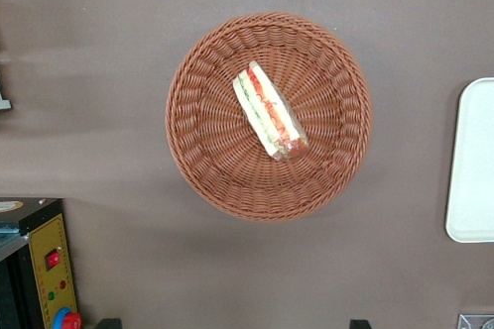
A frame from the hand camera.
### Tell me the width of the round reddish-brown wicker basket in the real world.
Approximately 289 mm.

### Between the sandwich at pixel (270, 110) and the round reddish-brown wicker basket at pixel (206, 158), how far is it?
Approximately 152 mm.

### Tell me the distance between the camera and the sandwich.
Approximately 495 mm.

